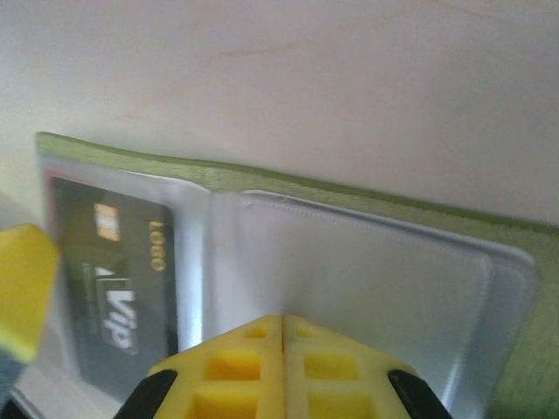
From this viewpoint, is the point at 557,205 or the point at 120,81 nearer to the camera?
the point at 557,205

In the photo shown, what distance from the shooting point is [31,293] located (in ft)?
0.347

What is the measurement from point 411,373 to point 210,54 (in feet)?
0.289

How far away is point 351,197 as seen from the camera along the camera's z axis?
0.081 metres

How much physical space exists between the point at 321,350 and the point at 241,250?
1.44 inches

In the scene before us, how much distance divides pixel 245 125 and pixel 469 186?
0.180ft

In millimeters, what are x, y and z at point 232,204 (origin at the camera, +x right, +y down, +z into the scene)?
(-12, -1, 95)

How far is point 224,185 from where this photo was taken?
95 mm

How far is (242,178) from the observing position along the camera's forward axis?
9.3 centimetres

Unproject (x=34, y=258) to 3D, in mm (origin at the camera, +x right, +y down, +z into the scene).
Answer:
(-80, 16, 111)

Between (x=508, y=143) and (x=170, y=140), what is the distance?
0.286 feet

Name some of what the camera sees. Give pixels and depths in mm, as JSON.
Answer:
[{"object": "black card", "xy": [113, 279], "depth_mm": 117}]

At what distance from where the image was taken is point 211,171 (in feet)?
0.317

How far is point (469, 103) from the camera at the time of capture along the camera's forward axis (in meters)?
0.065

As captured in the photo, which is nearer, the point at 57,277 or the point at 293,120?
the point at 293,120

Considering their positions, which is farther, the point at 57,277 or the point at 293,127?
the point at 57,277

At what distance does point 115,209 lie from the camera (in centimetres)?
10.8

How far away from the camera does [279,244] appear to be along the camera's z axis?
0.091 meters
